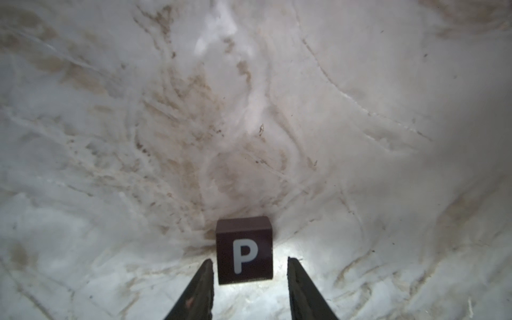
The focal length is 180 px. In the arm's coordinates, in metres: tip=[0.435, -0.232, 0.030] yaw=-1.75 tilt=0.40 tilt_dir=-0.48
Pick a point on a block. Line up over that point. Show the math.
Block: at (244, 236)
Going straight down, the gripper lands at: (253, 267)
Error right in the image ≈ -0.005 m
Error up in the image ≈ 0.016 m
Image right, in the arm's axes = (cos(yaw), sin(yaw)) = (cos(-1.75), sin(-1.75)) = (-0.178, -0.984)
Image up, in the arm's axes = (-sin(yaw), cos(yaw)) = (0.984, -0.178)
Move = error right · image right + error up · image up = -0.005 · (-0.178, -0.984) + 0.016 · (0.984, -0.178) = (0.017, 0.002) m
Goal = tip + move = (0.435, -0.232) + (0.017, 0.002) = (0.452, -0.230) m
Length of the move = √(0.017² + 0.002²) = 0.017 m
Lined up already (within 0.02 m)? 0.017 < 0.02, so yes
